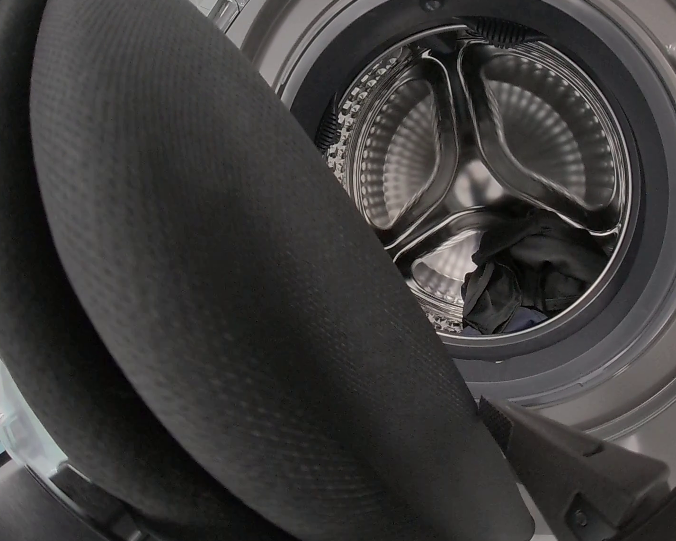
Query: How far away does the spot at (531,233) sit from the point where this was shot? Roughly is fine.
Result: 221 mm.
Query: How far away does the spot at (477,181) sit from the point where this was shot? Roughly is fine.
Result: 349 mm.
Query: How far away does the spot at (475,168) sit from the point where this was shot? Roughly is fine.
Result: 342 mm.
Query: How far away does the spot at (552,102) sit from the point where this was shot? Roughly is fine.
Result: 255 mm.
Query: How far away does the spot at (511,116) sit from the point where this was shot? Roughly is fine.
Result: 297 mm.
Query: How far away does the spot at (574,199) sit from the point where this was shot? Roughly is fine.
Result: 274 mm.
